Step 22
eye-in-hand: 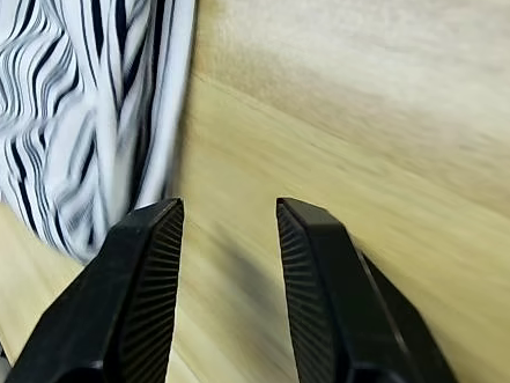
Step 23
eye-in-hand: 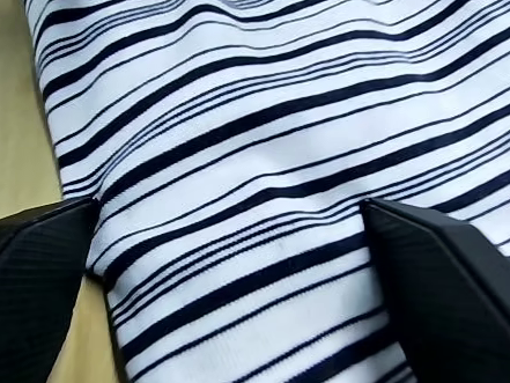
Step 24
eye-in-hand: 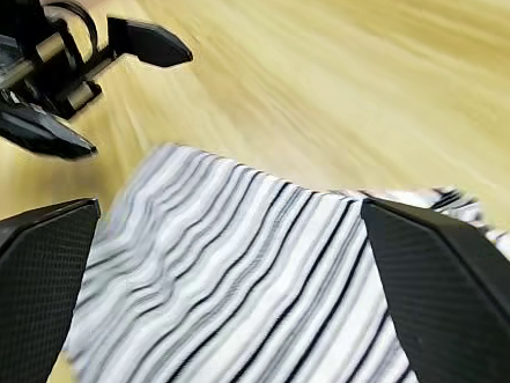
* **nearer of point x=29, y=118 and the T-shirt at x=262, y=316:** T-shirt at x=262, y=316
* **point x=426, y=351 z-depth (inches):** 2.8
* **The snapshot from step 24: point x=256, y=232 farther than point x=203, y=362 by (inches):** 1.7
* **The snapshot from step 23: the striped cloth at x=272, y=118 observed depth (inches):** 4.1
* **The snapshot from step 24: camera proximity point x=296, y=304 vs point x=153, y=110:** point x=296, y=304
